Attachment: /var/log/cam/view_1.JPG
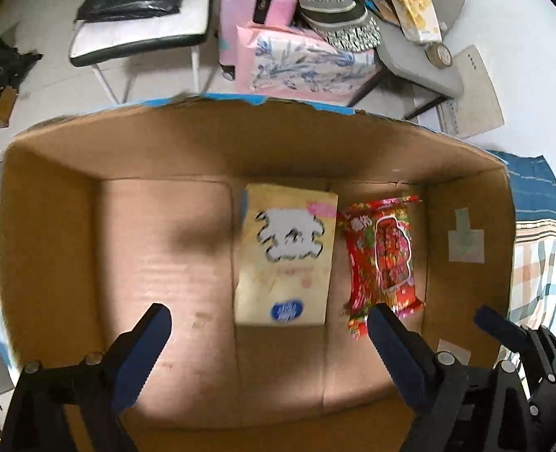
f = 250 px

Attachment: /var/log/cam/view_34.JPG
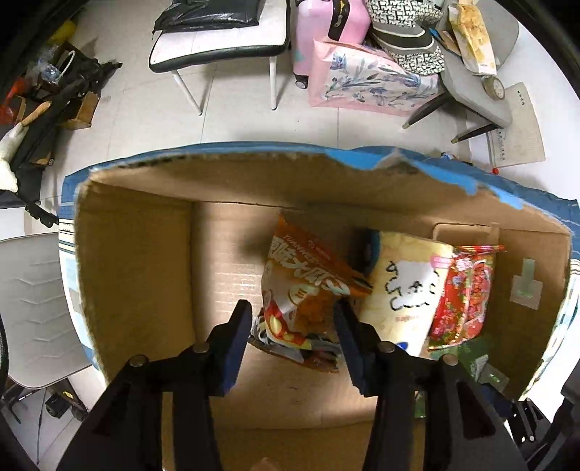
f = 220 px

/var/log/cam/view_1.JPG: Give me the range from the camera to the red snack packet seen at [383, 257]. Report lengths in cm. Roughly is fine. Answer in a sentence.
The depth of the red snack packet seen at [383, 257] is 19 centimetres.

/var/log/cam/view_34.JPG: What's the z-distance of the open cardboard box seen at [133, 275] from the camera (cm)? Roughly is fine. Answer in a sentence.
The open cardboard box seen at [133, 275] sits 9 centimetres from the camera.

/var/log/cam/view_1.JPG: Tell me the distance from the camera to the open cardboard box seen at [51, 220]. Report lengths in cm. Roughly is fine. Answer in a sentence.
From where the picture was taken, the open cardboard box seen at [51, 220] is about 11 centimetres away.

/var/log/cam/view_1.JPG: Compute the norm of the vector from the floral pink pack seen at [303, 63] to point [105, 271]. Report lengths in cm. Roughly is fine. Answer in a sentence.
Going straight from the floral pink pack seen at [303, 63] to point [105, 271] covers 84 centimetres.

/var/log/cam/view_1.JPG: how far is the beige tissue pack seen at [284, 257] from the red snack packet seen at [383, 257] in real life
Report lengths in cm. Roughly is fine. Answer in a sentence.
The direct distance between the red snack packet seen at [383, 257] and the beige tissue pack seen at [284, 257] works out to 9 centimetres.

